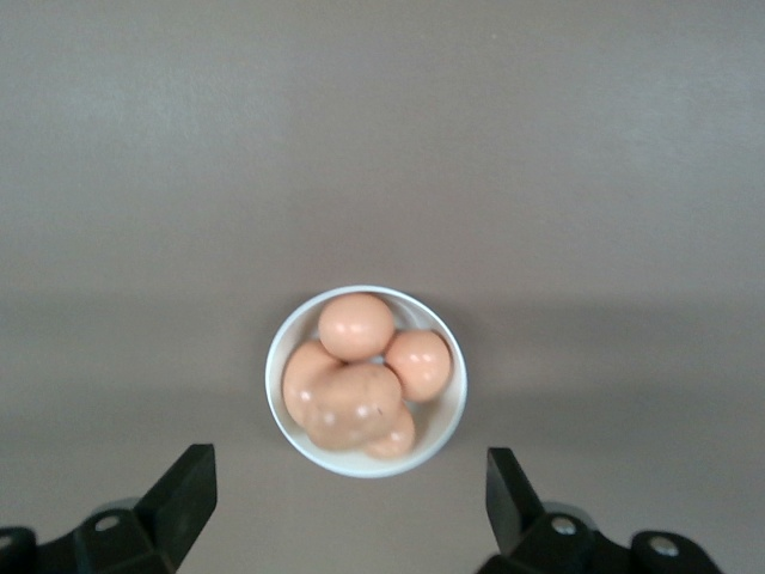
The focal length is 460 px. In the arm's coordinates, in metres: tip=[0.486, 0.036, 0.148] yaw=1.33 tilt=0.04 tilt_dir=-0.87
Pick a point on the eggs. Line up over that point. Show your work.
Eggs: pixel (357, 383)
Where the gripper would land: (367, 377)
Gap right in the image ≈ -0.006 m
Gap up in the image ≈ -0.002 m
Image right, in the arm's axes = (cos(yaw), sin(yaw)) = (cos(1.33), sin(1.33)) = (0.238, 0.971)
Image up, in the arm's axes = (-sin(yaw), cos(yaw)) = (-0.971, 0.238)
Move = gap right × image right + gap up × image up = -0.006 × (0.238, 0.971) + (-0.002) × (-0.971, 0.238) = (0.001, -0.006) m
New position = tip + move = (0.486, 0.036) + (0.001, -0.006) = (0.487, 0.030) m
Distance to move = √(0.001² + (-0.006)²) = 0.006 m
Lined up before the move (within 0.02 m)? 0.006 < 0.02, so yes
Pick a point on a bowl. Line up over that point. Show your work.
Bowl: pixel (453, 411)
Where the gripper would land: (367, 377)
Gap right in the image ≈ 0.049 m
Gap up in the image ≈ -0.032 m
Image right, in the arm's axes = (cos(yaw), sin(yaw)) = (cos(1.33), sin(1.33)) = (0.238, 0.971)
Image up, in the arm's axes = (-sin(yaw), cos(yaw)) = (-0.971, 0.238)
Move = gap right × image right + gap up × image up = 0.049 × (0.238, 0.971) + (-0.032) × (-0.971, 0.238) = (0.043, 0.040) m
New position = tip + move = (0.486, 0.036) + (0.043, 0.040) = (0.529, 0.076) m
Distance to move = √(0.043² + 0.040²) = 0.059 m
Lined up before the move (within 0.02 m)? 0.059 ≥ 0.02, so no
